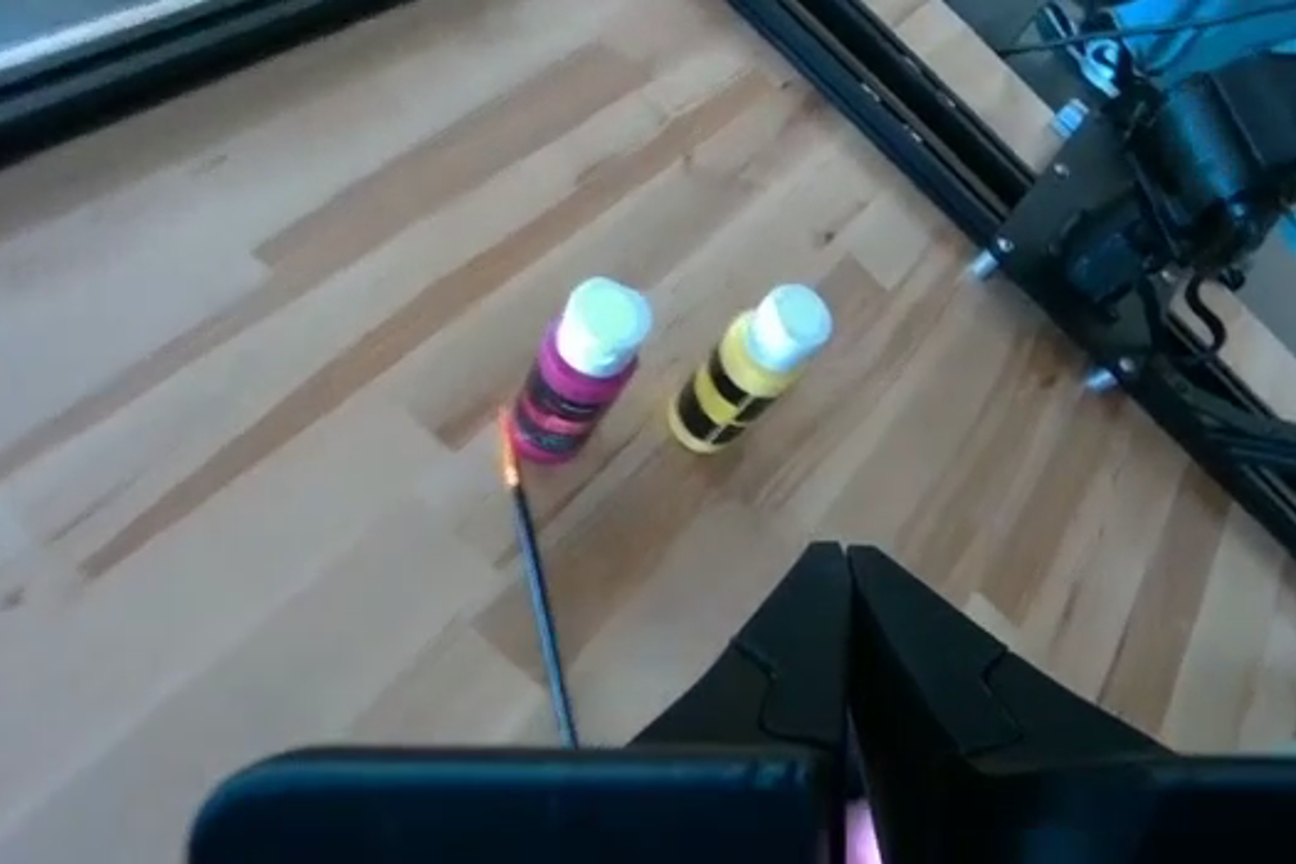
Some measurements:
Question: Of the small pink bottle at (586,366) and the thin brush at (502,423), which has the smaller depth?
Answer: small pink bottle

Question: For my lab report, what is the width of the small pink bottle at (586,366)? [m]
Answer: 0.03

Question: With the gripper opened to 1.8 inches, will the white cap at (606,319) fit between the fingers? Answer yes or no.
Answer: Yes

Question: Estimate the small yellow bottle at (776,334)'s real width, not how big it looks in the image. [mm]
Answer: 32

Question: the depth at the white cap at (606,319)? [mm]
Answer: 259

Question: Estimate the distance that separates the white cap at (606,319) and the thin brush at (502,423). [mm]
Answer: 99

